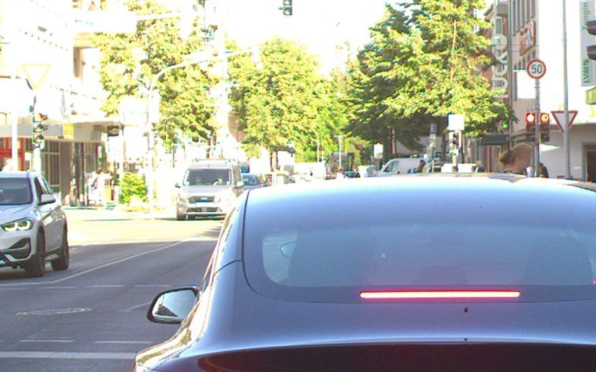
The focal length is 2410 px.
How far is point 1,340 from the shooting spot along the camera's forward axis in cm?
2086

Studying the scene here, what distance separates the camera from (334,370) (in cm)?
574

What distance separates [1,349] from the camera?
1978 centimetres

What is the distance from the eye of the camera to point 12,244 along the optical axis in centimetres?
3445
